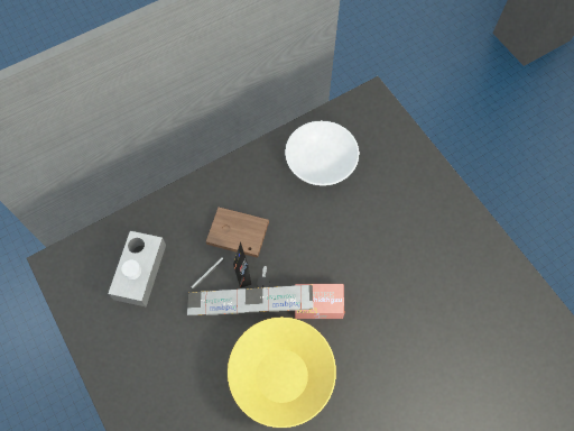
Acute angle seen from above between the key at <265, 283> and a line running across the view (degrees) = 85
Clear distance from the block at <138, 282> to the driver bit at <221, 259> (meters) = 0.07
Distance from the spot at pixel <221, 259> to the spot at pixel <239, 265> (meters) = 0.06
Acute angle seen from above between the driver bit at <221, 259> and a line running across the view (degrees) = 47
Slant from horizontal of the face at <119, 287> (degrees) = 0
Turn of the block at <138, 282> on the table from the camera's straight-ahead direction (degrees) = 12
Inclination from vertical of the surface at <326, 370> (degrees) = 39
